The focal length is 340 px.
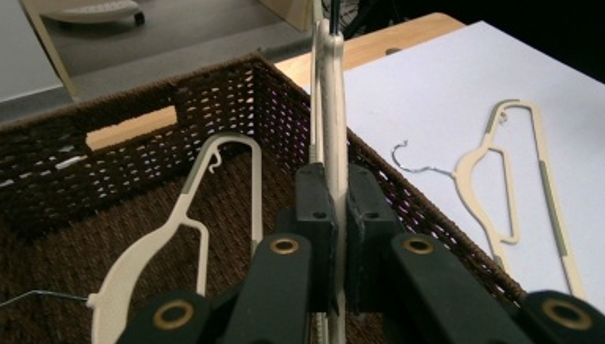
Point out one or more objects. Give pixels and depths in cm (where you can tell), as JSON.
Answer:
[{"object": "cream hanger", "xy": [328, 93]}, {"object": "brown wicker basket", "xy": [120, 152], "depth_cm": 31.0}]

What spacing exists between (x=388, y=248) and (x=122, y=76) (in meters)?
1.607

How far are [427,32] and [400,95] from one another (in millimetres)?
279

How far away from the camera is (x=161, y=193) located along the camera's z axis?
353 mm

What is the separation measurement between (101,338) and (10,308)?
74 millimetres

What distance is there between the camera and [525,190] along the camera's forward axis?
0.426 meters

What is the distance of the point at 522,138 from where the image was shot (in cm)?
49.3

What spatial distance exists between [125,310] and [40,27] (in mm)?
1288

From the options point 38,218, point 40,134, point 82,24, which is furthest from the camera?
point 82,24

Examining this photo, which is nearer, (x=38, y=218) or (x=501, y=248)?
(x=38, y=218)

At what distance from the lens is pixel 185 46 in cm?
161.7

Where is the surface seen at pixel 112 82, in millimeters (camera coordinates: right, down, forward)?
(-779, -365, 1382)

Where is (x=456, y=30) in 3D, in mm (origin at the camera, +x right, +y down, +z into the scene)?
(311, -286, 694)

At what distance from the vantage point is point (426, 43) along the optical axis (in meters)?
0.645

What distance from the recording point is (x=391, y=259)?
7.3 centimetres

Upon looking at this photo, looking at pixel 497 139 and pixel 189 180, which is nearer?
pixel 189 180

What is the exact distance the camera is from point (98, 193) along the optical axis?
0.321m

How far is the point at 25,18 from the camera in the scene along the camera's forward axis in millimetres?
1046
